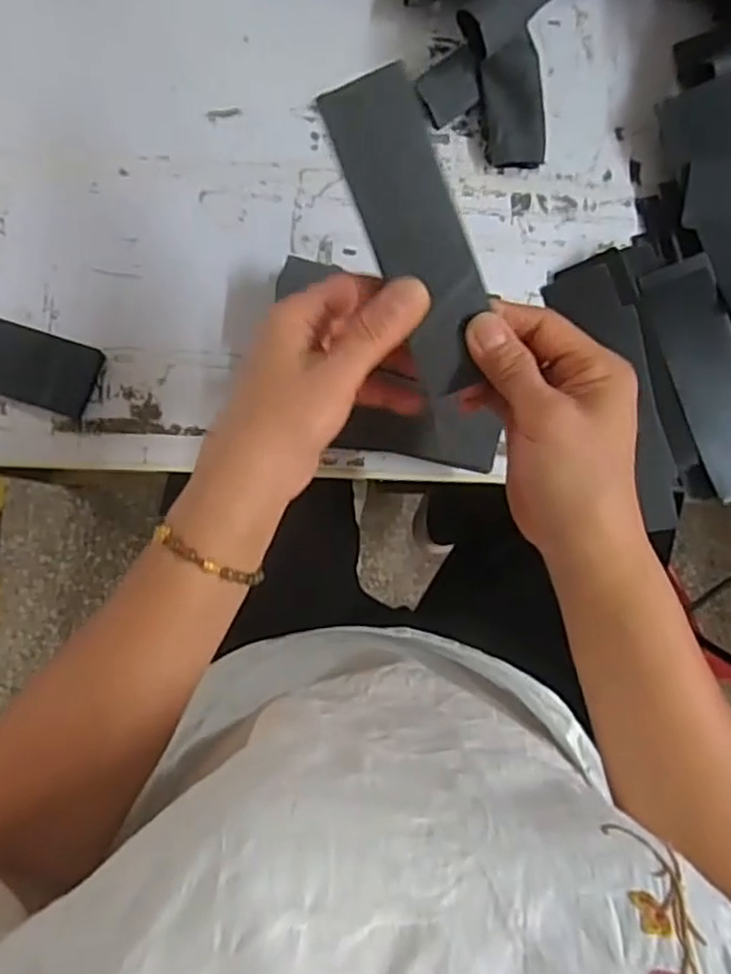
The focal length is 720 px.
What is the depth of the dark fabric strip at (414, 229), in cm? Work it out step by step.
Edges: (359, 78), (474, 385)
Real span ≈ 15.5 cm
Span in the image = √((474 − 359)² + (385 − 78)²) = 328 px
Depth = focal length × real span / span in the image = 720 × 15.5 / 328 = 34.0 cm
